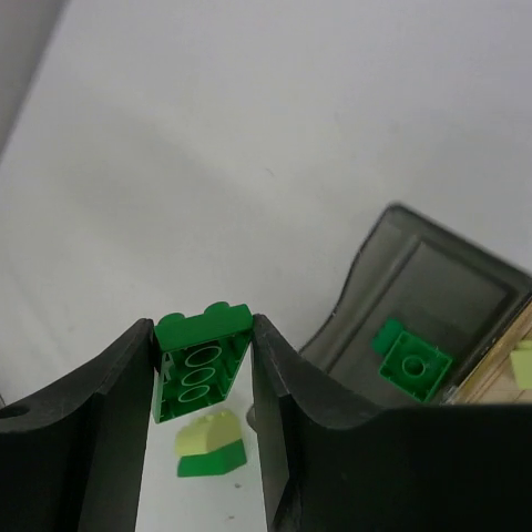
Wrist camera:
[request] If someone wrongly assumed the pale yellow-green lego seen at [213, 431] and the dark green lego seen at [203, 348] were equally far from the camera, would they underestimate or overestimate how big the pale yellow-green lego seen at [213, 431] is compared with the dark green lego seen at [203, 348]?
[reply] Underestimate.
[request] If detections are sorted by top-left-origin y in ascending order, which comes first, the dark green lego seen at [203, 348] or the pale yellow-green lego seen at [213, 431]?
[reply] The dark green lego.
